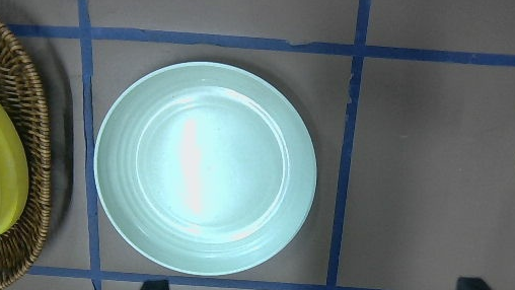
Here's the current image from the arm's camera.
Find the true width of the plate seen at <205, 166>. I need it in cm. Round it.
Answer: 20
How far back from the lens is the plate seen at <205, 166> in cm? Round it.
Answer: 44
